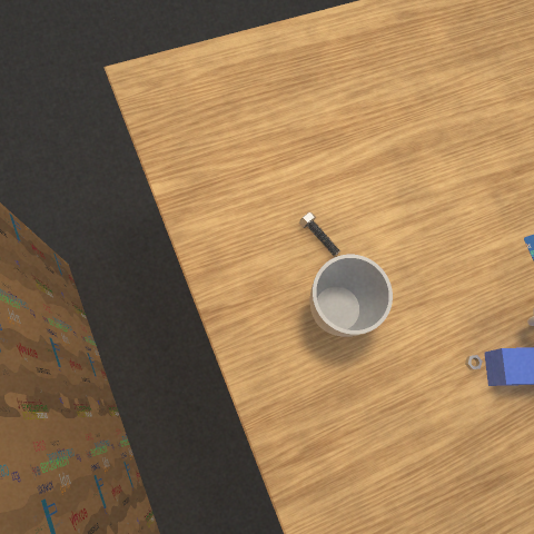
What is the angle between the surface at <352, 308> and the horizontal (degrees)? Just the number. 0
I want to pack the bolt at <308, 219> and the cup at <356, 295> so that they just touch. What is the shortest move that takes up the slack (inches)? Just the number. 1
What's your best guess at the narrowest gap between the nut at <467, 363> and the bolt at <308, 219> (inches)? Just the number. 8
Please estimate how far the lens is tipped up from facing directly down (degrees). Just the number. 16
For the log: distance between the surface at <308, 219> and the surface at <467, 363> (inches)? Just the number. 10
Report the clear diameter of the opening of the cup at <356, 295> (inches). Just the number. 3
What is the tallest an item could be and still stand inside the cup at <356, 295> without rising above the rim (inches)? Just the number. 3
